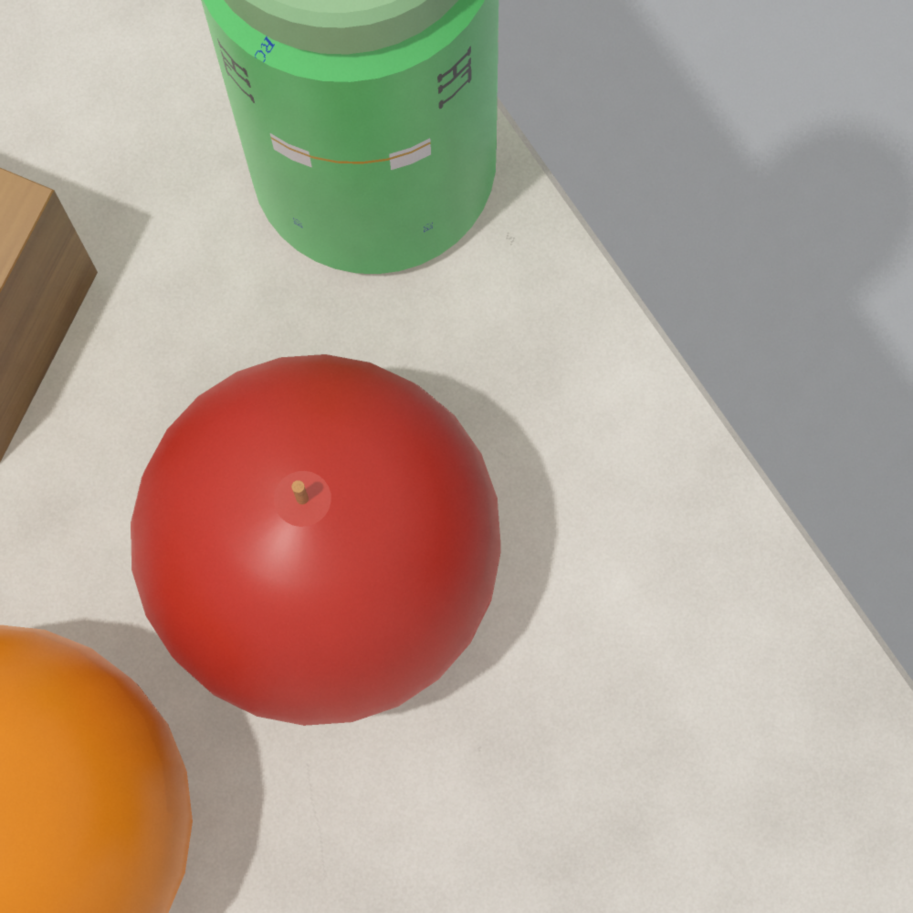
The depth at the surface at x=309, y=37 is 15.1 inches.
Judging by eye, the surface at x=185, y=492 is 16.6 inches from the camera.
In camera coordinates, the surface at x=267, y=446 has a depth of 16.5 inches.
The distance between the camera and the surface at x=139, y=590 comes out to 17.4 inches.
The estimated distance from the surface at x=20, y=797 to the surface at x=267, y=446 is 3.4 inches.
